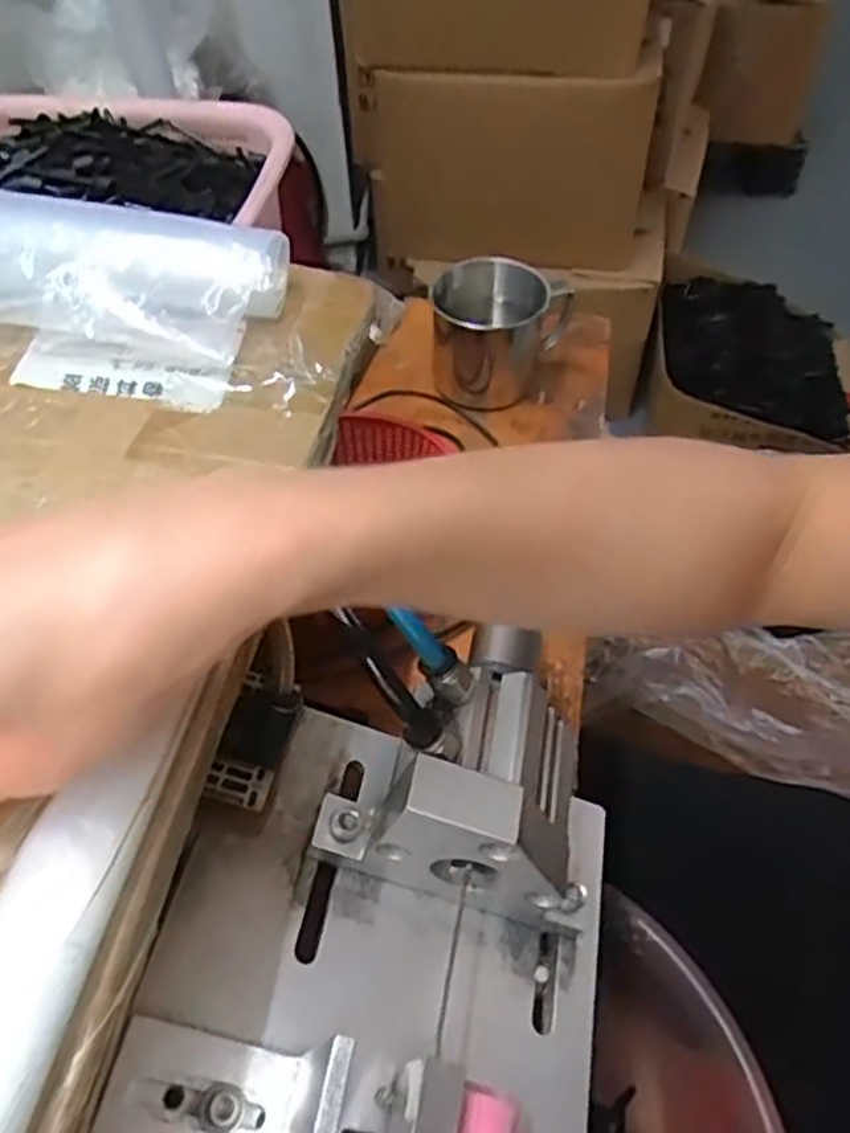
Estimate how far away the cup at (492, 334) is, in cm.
51.3
